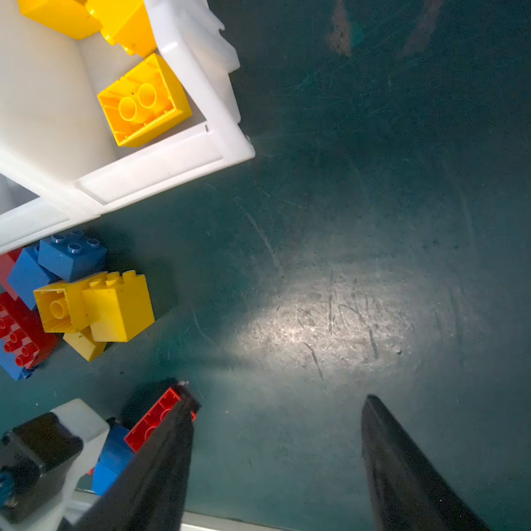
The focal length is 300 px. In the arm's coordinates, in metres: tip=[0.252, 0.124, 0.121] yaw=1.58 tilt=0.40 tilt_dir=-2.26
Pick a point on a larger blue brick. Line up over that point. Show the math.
Larger blue brick: pixel (4, 358)
Going straight down, the gripper lands at: (317, 295)
Offset right in the picture ≈ -0.300 m
Offset up in the picture ≈ -0.089 m
Picture right, in the arm's axes = (cos(yaw), sin(yaw)) = (cos(1.58), sin(1.58)) = (-0.009, 1.000)
Picture up, in the arm's axes = (-sin(yaw), cos(yaw)) = (-1.000, -0.009)
Move = offset right · picture right + offset up · picture up = -0.300 · (-0.009, 1.000) + (-0.089) · (-1.000, -0.009) = (0.092, -0.299) m
Goal = tip + move = (0.252, 0.124) + (0.092, -0.299) = (0.344, -0.175) m
Distance to move = √(0.092² + (-0.299)²) = 0.313 m
Lined up to begin with (within 0.02 m)? 0.313 ≥ 0.02, so no
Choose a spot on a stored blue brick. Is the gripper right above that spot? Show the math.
Stored blue brick: pixel (72, 255)
Going straight down, the gripper lands at: (317, 295)
Offset right in the picture ≈ -0.177 m
Offset up in the picture ≈ 0.020 m
Picture right, in the arm's axes = (cos(yaw), sin(yaw)) = (cos(1.58), sin(1.58)) = (-0.009, 1.000)
Picture up, in the arm's axes = (-sin(yaw), cos(yaw)) = (-1.000, -0.009)
Move = offset right · picture right + offset up · picture up = -0.177 · (-0.009, 1.000) + 0.020 · (-1.000, -0.009) = (-0.018, -0.177) m
Goal = tip + move = (0.252, 0.124) + (-0.018, -0.177) = (0.234, -0.053) m
Distance to move = √((-0.018)² + (-0.177)²) = 0.178 m
Lined up (within 0.02 m)? 0.178 ≥ 0.02, so no
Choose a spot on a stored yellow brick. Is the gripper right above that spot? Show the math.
Stored yellow brick: pixel (116, 297)
Going straight down, the gripper lands at: (317, 295)
Offset right in the picture ≈ -0.138 m
Offset up in the picture ≈ -0.006 m
Picture right, in the arm's axes = (cos(yaw), sin(yaw)) = (cos(1.58), sin(1.58)) = (-0.009, 1.000)
Picture up, in the arm's axes = (-sin(yaw), cos(yaw)) = (-1.000, -0.009)
Move = offset right · picture right + offset up · picture up = -0.138 · (-0.009, 1.000) + (-0.006) · (-1.000, -0.009) = (0.007, -0.138) m
Goal = tip + move = (0.252, 0.124) + (0.007, -0.138) = (0.259, -0.014) m
Distance to move = √(0.007² + (-0.138)²) = 0.138 m
Lined up (within 0.02 m)? 0.138 ≥ 0.02, so no
